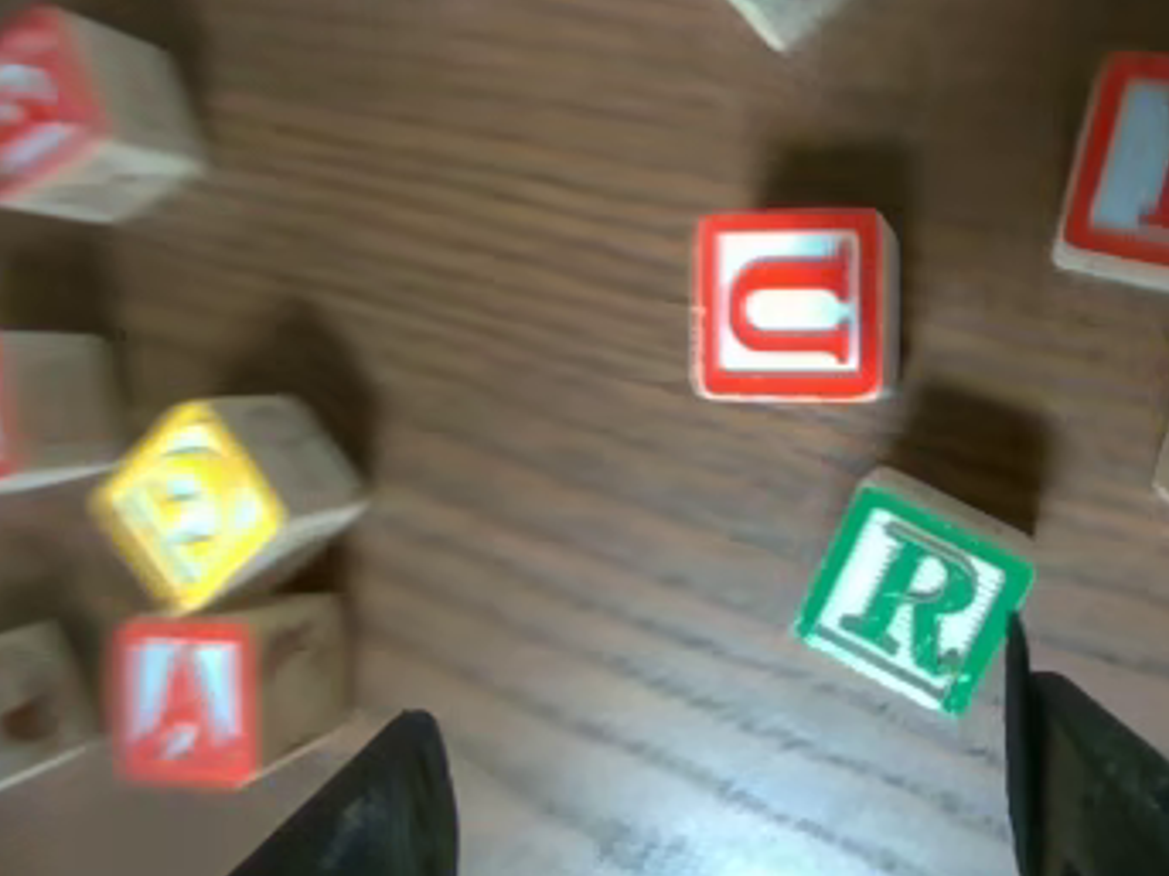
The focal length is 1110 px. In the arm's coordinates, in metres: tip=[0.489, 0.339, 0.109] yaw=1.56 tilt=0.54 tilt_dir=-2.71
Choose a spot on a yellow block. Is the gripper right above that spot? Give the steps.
Yellow block: at (185, 509)
Where the gripper would land: (833, 635)
Error right in the image ≈ -0.121 m
Error up in the image ≈ 0.017 m
Image right, in the arm's axes = (cos(yaw), sin(yaw)) = (cos(1.56), sin(1.56)) = (0.011, 1.000)
Image up, in the arm's axes = (-sin(yaw), cos(yaw)) = (-1.000, 0.011)
Move = error right × image right + error up × image up = -0.121 × (0.011, 1.000) + 0.017 × (-1.000, 0.011) = (-0.018, -0.121) m
Target = tip + move = (0.489, 0.339) + (-0.018, -0.121) = (0.471, 0.218) m
Distance to move = √((-0.018)² + (-0.121)²) = 0.122 m
Lined up (within 0.02 m)? 0.122 ≥ 0.02, so no
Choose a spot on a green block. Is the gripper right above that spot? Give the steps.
Green block: at (928, 574)
Where the gripper would land: (833, 635)
Error right in the image ≈ 0.015 m
Error up in the image ≈ 0.010 m
Image right, in the arm's axes = (cos(yaw), sin(yaw)) = (cos(1.56), sin(1.56)) = (0.011, 1.000)
Image up, in the arm's axes = (-sin(yaw), cos(yaw)) = (-1.000, 0.011)
Move = error right × image right + error up × image up = 0.015 × (0.011, 1.000) + 0.010 × (-1.000, 0.011) = (-0.010, 0.015) m
Target = tip + move = (0.489, 0.339) + (-0.010, 0.015) = (0.479, 0.354) m
Distance to move = √((-0.010)² + 0.015²) = 0.018 m
Lined up (within 0.02 m)? 0.018 < 0.02, so yes
